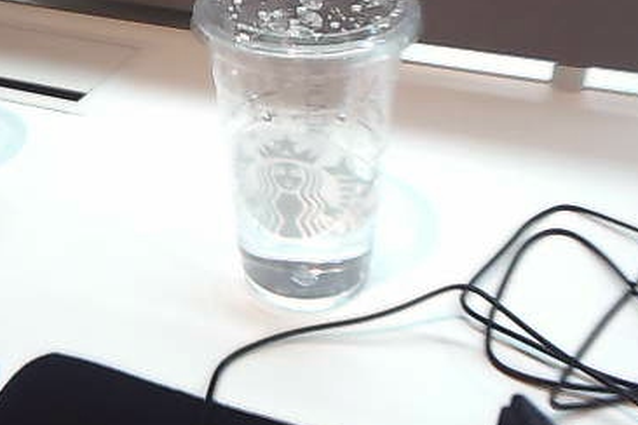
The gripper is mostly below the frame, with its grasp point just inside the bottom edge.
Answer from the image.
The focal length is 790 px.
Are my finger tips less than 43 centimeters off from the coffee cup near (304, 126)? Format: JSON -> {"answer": true}
